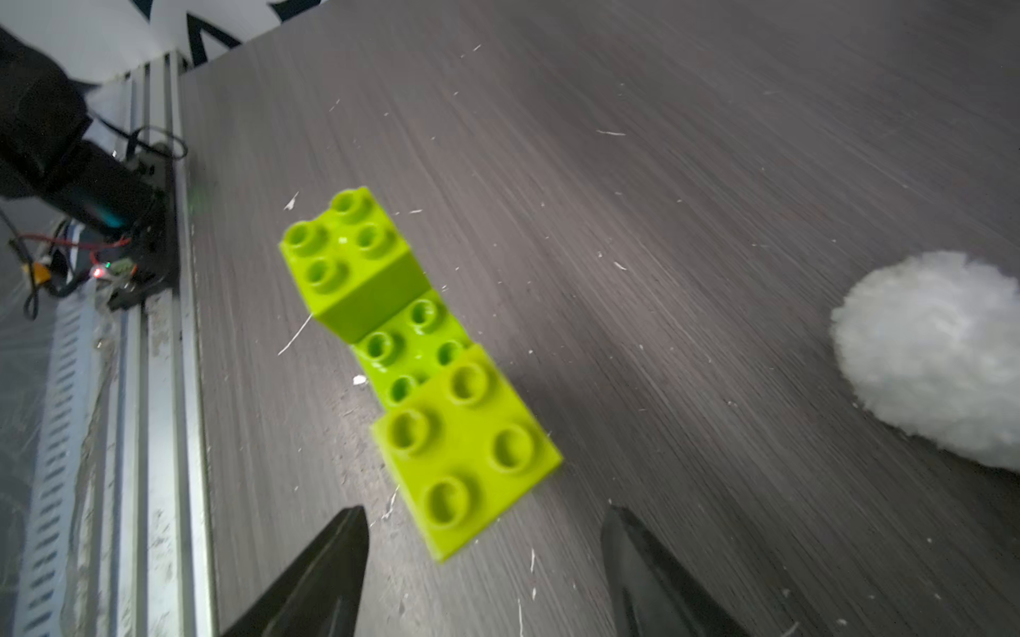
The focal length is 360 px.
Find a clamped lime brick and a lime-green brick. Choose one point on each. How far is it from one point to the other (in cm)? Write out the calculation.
Clamped lime brick: pixel (465, 447), depth ≈ 8.4 cm
Lime-green brick: pixel (419, 341), depth ≈ 11.0 cm
Difference across the image ≈ 2.7 cm
Depth difference = 11.0 - 8.4 = 2.6 cm
Total distance = sqrt(difference across the image^2 + depth difference^2) = sqrt(2.7^2 + 2.6^2) = 3.7 cm
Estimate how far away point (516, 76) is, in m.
0.354
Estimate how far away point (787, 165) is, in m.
0.259
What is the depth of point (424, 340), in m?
0.110
